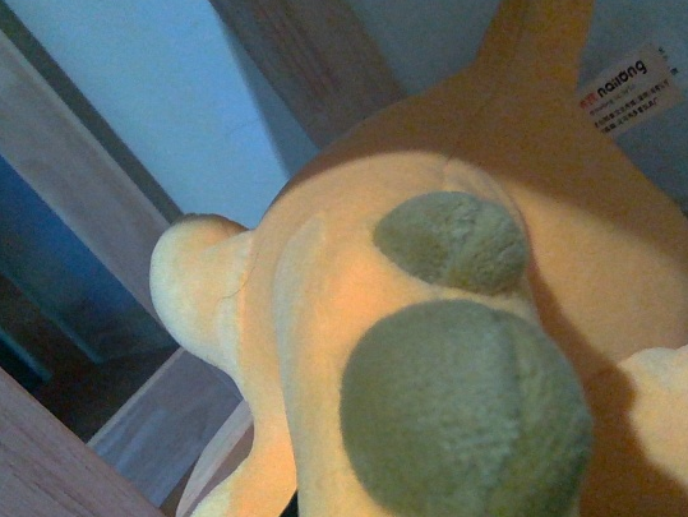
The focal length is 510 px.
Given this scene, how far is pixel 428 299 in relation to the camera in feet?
0.210

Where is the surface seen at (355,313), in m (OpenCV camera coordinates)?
(0.001, 0.007, 0.065)

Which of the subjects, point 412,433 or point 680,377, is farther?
point 680,377

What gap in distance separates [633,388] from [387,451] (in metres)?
0.081

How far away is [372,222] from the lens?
7.6cm

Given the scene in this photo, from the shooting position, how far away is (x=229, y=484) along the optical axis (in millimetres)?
110

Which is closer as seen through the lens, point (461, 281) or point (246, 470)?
point (461, 281)

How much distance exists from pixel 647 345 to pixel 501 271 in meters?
0.078

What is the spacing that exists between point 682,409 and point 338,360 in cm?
8.4

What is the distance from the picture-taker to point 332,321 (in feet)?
0.216

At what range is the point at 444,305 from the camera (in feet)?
0.201

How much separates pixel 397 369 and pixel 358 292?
0.047 feet

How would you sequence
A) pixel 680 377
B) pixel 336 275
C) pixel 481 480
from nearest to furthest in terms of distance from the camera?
pixel 481 480 < pixel 336 275 < pixel 680 377

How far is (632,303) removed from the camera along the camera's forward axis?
0.120m

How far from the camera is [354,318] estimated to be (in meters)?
0.064

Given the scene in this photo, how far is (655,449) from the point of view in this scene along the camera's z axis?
101 millimetres

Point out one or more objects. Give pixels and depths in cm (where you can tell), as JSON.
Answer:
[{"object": "white label", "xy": [633, 86]}, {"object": "orange-yellow plush toy", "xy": [449, 349], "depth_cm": 5.4}]

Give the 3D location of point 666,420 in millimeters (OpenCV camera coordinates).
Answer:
(67, 34, 103)
